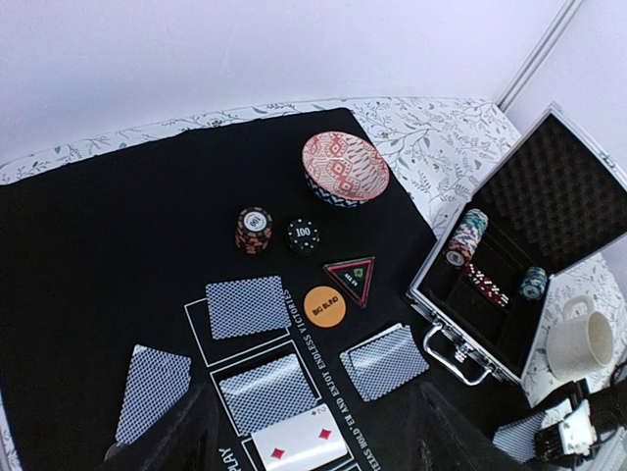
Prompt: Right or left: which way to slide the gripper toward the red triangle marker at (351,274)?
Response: Right.

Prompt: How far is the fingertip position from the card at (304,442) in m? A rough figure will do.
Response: approx 0.25 meters

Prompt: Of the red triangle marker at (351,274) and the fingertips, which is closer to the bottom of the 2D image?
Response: The fingertips are closer to the bottom edge than the red triangle marker at (351,274).

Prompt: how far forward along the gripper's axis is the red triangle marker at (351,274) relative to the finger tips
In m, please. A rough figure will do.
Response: Roughly 0.28 meters ahead of the tips.

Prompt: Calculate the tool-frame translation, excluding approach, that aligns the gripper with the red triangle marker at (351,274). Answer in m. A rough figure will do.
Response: Move the gripper 0.05 meters right and 0.13 meters down.

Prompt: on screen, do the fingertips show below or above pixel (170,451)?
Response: In the shot, the fingertips are above pixel (170,451).

